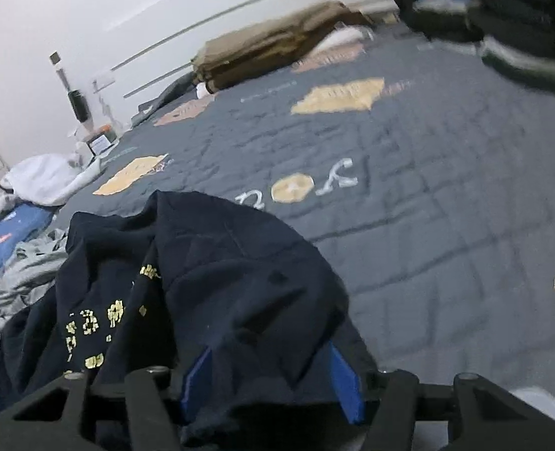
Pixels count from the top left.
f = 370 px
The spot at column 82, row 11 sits 1.5 m from the camera.
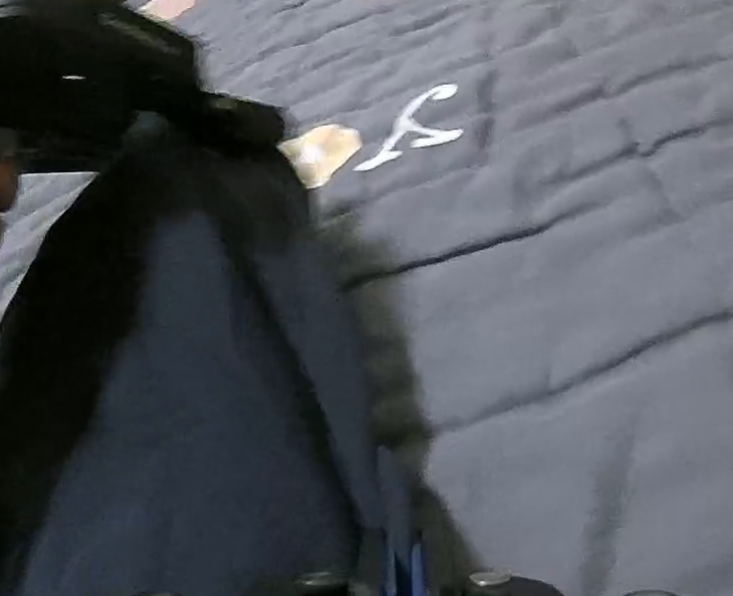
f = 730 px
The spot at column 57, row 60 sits 0.2 m from the camera.
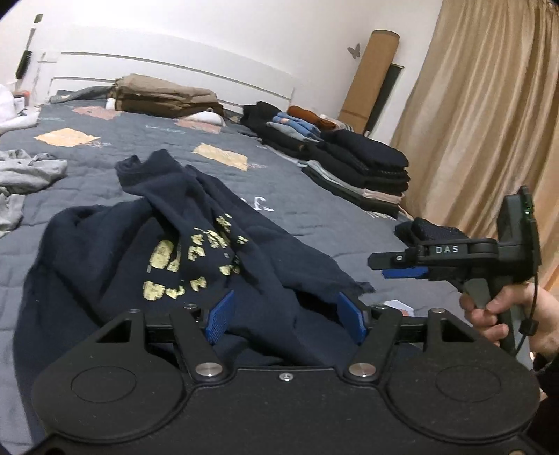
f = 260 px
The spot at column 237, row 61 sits 1.5 m from the camera.
